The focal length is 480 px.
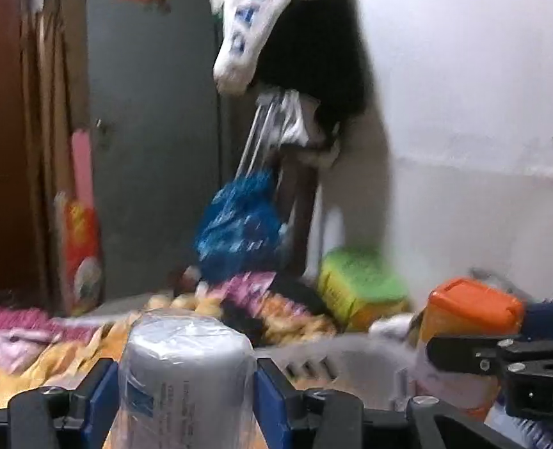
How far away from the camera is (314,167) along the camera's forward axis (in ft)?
5.567

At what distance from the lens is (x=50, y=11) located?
233.8 cm

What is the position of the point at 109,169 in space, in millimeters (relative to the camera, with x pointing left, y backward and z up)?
(911, -2505, 311)

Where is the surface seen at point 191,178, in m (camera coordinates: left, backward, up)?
(0.486, -2.728, 0.271)

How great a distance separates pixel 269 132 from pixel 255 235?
443mm

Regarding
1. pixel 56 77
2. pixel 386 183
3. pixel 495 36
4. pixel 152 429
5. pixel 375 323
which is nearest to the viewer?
pixel 152 429

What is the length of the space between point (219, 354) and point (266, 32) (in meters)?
1.138

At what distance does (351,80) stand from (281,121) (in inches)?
16.40

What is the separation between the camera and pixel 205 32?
2586 mm

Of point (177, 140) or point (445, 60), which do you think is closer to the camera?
point (445, 60)

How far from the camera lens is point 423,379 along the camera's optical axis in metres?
0.244

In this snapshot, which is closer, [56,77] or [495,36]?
[495,36]

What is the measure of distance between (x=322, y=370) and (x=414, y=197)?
0.964 meters

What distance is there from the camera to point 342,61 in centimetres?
135.2

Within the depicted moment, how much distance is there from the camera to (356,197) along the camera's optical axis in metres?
1.511

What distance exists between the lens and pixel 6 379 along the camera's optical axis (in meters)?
0.848

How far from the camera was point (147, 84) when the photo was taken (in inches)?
98.71

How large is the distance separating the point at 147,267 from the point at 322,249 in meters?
1.321

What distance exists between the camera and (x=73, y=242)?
2.362 m

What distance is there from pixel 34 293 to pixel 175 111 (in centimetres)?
126.6

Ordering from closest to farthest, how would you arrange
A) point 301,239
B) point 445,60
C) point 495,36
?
point 495,36 < point 445,60 < point 301,239

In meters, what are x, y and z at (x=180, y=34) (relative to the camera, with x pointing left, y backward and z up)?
(0.507, -2.525, 1.086)

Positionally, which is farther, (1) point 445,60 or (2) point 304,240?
(2) point 304,240
